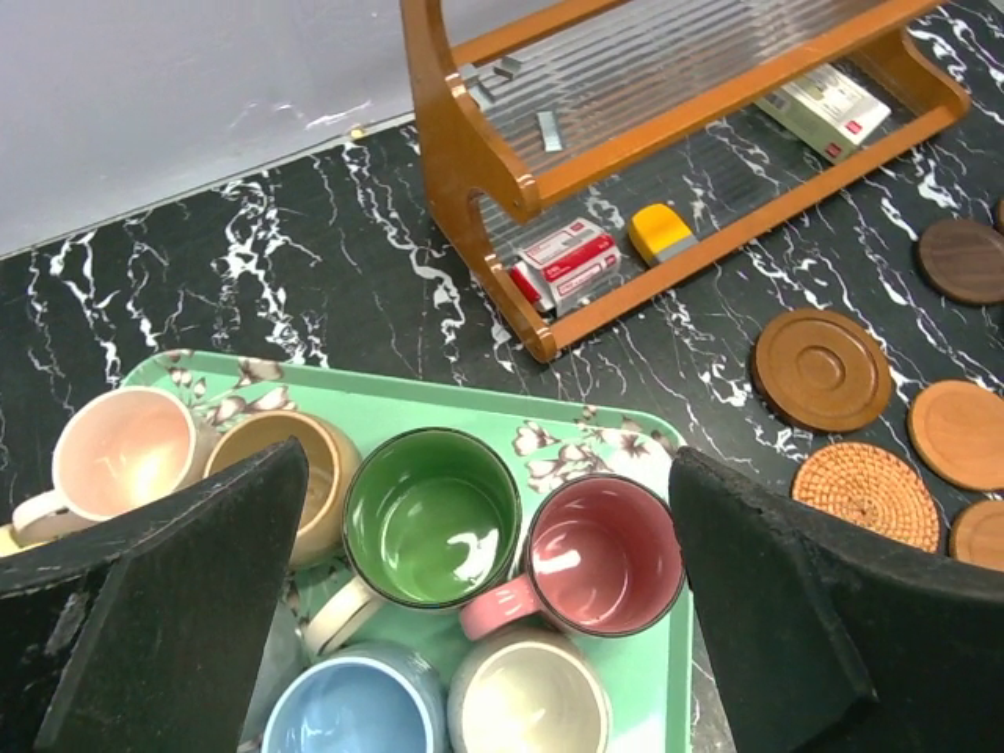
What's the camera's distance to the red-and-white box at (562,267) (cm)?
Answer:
about 49.8 cm
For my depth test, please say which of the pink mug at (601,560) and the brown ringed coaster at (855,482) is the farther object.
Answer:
the brown ringed coaster
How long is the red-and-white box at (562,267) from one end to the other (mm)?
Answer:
about 83 mm
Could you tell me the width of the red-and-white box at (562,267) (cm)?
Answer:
about 5.9 cm
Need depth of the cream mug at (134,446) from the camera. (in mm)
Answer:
about 426 mm
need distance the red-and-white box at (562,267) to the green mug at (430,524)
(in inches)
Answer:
about 8.9 in
